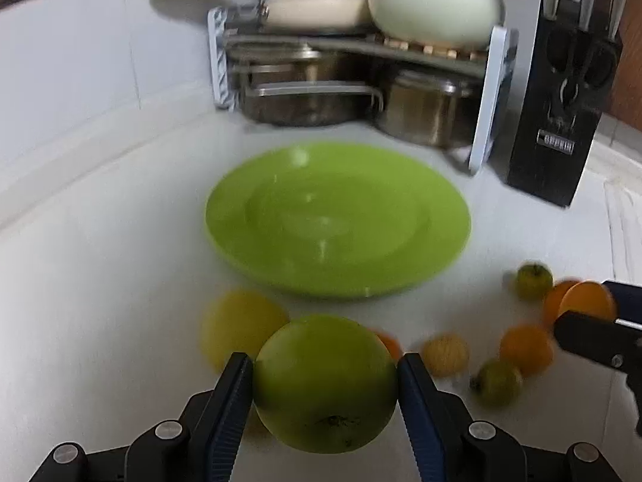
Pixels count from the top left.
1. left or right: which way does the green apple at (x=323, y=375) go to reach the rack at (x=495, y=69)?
right
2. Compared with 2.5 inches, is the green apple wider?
no
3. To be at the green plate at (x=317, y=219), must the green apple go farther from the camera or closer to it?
farther
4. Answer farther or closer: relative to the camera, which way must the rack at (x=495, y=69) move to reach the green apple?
closer
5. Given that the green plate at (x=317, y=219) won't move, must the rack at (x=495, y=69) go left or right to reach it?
left
